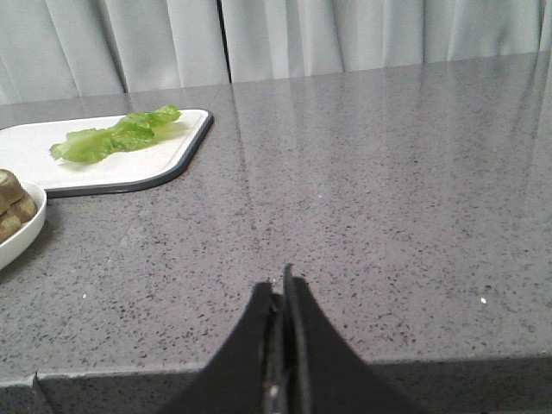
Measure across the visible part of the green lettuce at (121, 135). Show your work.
Real span ≈ 13.8 cm
Opposite edges: (52, 155), (178, 119)
Span in the image = √((178 − 52)² + (155 − 119)²) = 131 px
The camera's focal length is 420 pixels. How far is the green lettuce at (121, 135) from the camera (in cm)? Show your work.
Distance = focal length × real span ÷ span in the image = 420 × 13.8 ÷ 131 = 44.2 cm
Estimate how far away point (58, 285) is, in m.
0.271
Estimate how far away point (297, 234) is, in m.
0.295
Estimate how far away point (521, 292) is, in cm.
22.2
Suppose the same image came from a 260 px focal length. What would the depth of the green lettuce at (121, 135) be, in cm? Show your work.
Distance = focal length × real span ÷ span in the image = 260 × 13.8 ÷ 131 = 27.4 cm
